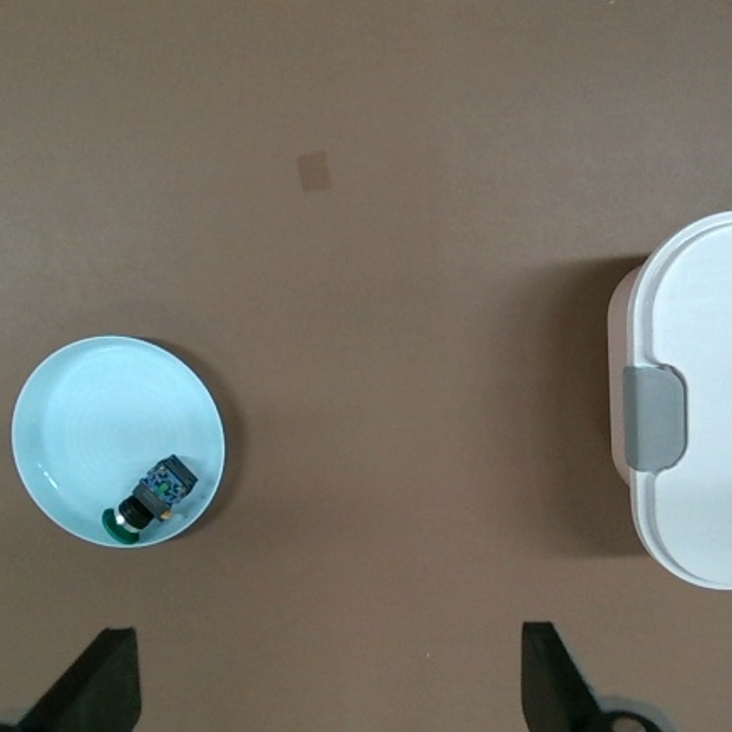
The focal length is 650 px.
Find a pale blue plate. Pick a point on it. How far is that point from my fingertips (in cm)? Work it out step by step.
Where the fingertips would meet: at (334, 637), depth ≈ 16.4 cm
Pale blue plate: at (111, 406), depth ≈ 56.7 cm
Ahead = object depth - fingertip depth = 56.7 - 16.4 = 40.3 cm
Right of the fingertips ≈ -22.1 cm
Down from the fingertips ≈ -5.0 cm
Distance = √(ahead² + right² + down²) = √(40.3² + (-22.1)² + (-5.0)²) = 46.2 cm
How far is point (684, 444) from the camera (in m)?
0.397
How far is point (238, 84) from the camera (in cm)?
52.3
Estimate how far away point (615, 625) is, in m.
0.579
